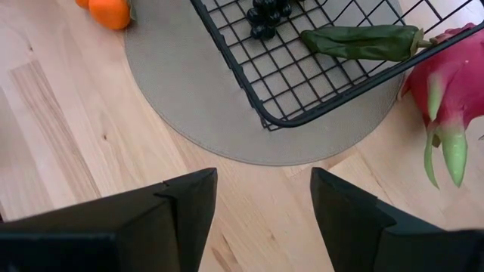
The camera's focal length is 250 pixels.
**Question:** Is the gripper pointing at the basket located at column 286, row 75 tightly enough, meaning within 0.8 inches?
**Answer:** no

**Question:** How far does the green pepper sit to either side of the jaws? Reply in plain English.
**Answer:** For the green pepper: 5.5 inches right.

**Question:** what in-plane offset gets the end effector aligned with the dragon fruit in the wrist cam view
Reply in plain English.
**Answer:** 8.1 inches right and 0.7 inches up.

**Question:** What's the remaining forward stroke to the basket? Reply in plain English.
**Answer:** Approximately 9.0 inches.

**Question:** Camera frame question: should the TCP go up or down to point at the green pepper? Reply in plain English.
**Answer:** Move up in the image.

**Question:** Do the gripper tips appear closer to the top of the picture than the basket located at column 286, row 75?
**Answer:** No.

